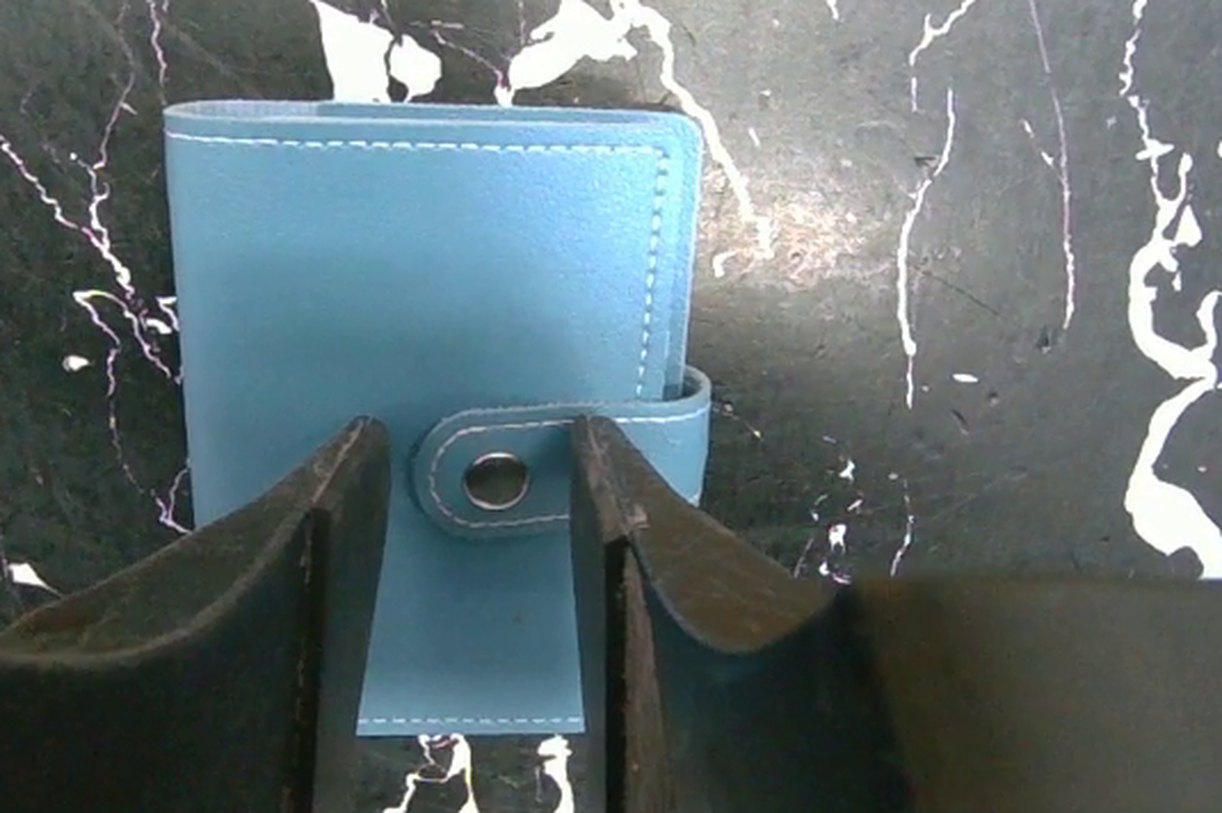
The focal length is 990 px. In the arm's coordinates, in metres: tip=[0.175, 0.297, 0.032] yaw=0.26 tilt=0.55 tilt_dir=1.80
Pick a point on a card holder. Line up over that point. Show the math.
Card holder: at (432, 254)
Going straight down, the gripper lands at: (472, 440)
Error right in the picture: about -0.006 m
Error up in the picture: about 0.029 m
Picture right, in the arm's axes = (cos(yaw), sin(yaw)) = (cos(0.26), sin(0.26)) = (0.966, 0.257)
Picture up, in the arm's axes = (-sin(yaw), cos(yaw)) = (-0.257, 0.966)
Move = error right * picture right + error up * picture up = -0.006 * (0.966, 0.257) + 0.029 * (-0.257, 0.966) = (-0.013, 0.026) m
Target = tip + move = (0.175, 0.297) + (-0.013, 0.026) = (0.162, 0.323) m
Distance to move = sqrt((-0.013)^2 + 0.026^2) = 0.029 m
Lined up before moving (within 0.02 m)? 0.029 >= 0.02, so no
